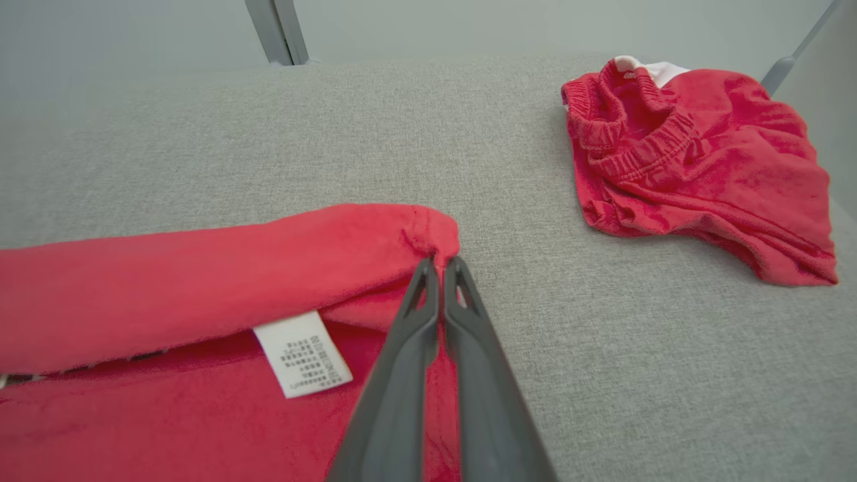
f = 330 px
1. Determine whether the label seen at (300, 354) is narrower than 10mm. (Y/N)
N
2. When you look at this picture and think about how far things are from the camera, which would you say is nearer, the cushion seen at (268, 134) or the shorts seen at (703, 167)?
The shorts
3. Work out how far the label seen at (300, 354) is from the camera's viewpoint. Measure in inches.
4.5in
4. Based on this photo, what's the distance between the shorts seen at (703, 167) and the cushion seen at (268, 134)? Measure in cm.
28.0cm
